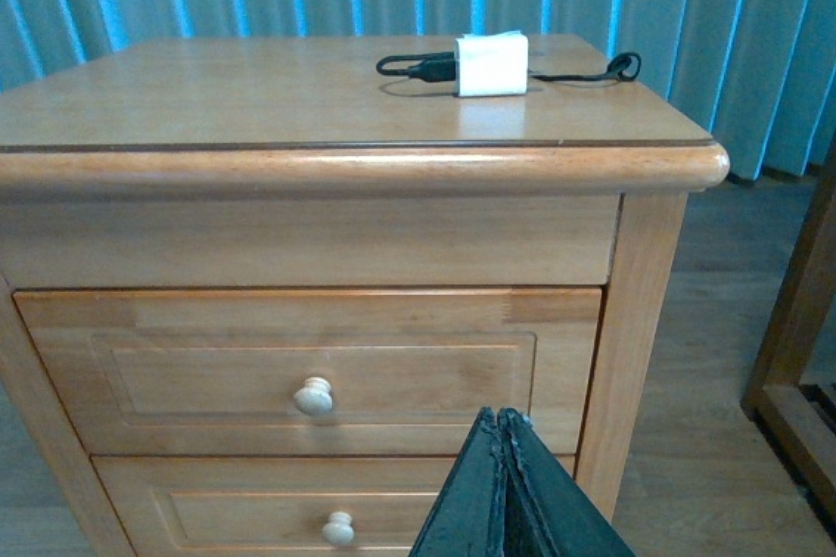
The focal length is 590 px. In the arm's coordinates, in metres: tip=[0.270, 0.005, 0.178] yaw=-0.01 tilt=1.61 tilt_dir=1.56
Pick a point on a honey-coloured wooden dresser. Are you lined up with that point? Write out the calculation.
Honey-coloured wooden dresser: pixel (332, 195)
Going straight down, the gripper lands: below the picture
Offset right in the picture ≈ -0.067 m
Offset up in the picture ≈ 0.231 m
Picture right, in the arm's axes = (cos(yaw), sin(yaw)) = (cos(-0.01), sin(-0.01)) = (1.000, -0.010)
Picture up, in the arm's axes = (-sin(yaw), cos(yaw)) = (0.010, 1.000)
Move = offset right * picture right + offset up * picture up = -0.067 * (1.000, -0.010) + 0.231 * (0.010, 1.000) = (-0.065, 0.232) m
Goal = tip + move = (0.270, 0.005) + (-0.065, 0.232) = (0.205, 0.237) m
Distance to move = sqrt((-0.065)^2 + 0.232^2) = 0.241 m
Lined up (within 0.02 m)? 0.241 >= 0.02, so no
